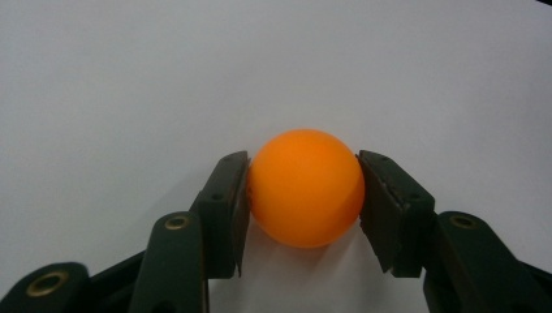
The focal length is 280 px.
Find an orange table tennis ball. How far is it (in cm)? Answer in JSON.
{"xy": [305, 179], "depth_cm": 7.1}
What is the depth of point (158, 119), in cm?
13.3
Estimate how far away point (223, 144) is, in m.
0.129
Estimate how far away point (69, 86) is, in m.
0.139
